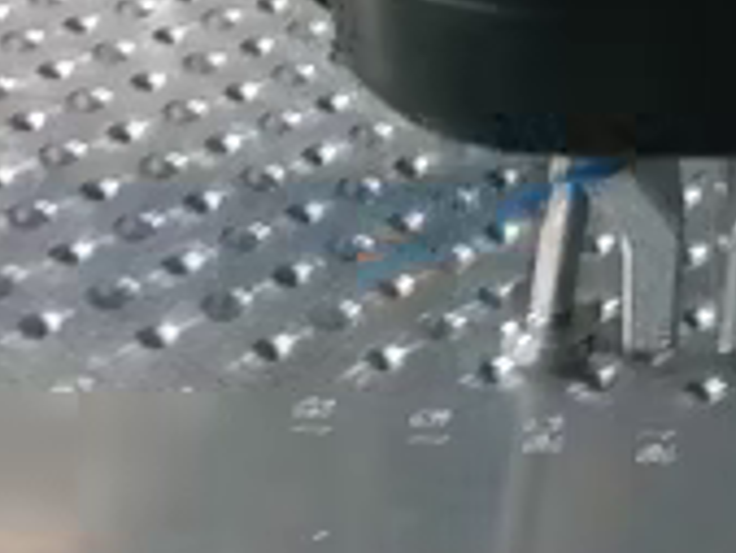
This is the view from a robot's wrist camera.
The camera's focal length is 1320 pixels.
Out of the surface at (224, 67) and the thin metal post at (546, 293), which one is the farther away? surface at (224, 67)
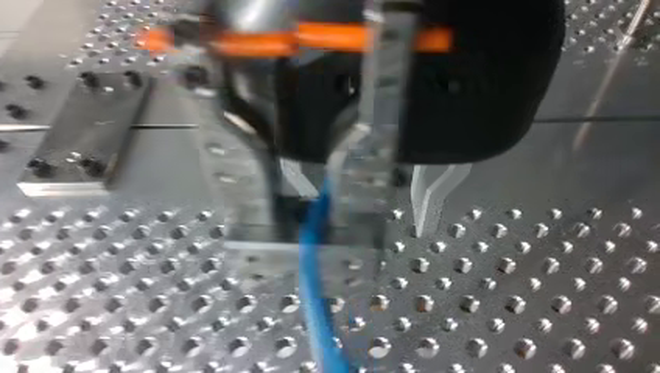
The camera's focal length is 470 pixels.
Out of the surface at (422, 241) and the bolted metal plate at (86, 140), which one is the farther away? bolted metal plate at (86, 140)
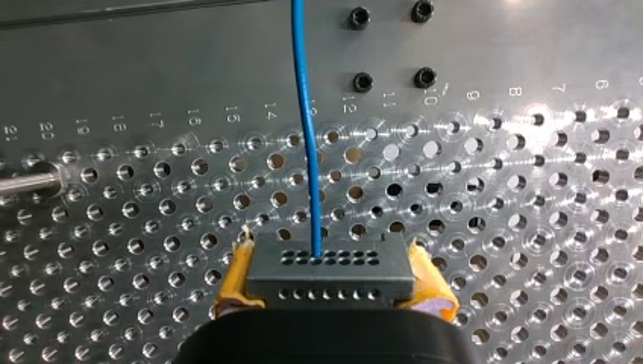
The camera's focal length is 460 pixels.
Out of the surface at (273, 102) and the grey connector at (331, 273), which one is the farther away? surface at (273, 102)
